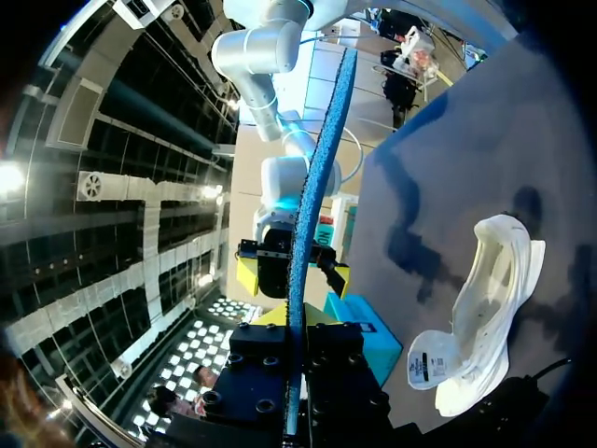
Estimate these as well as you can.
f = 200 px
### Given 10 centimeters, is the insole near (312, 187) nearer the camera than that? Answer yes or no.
Yes

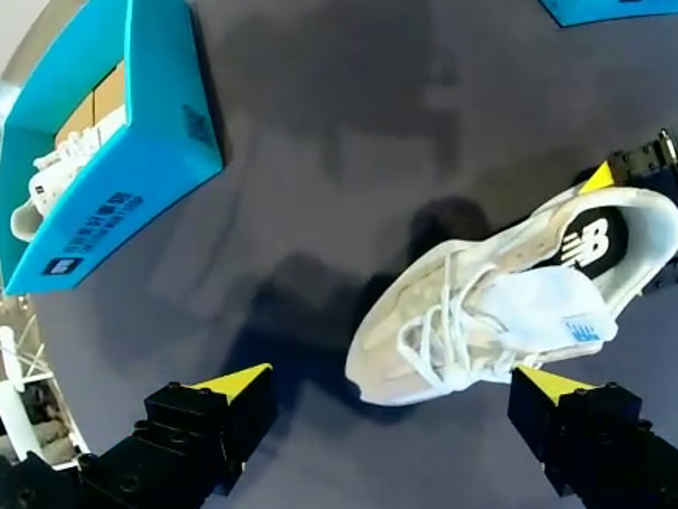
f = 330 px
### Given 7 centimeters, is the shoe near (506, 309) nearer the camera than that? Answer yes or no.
No

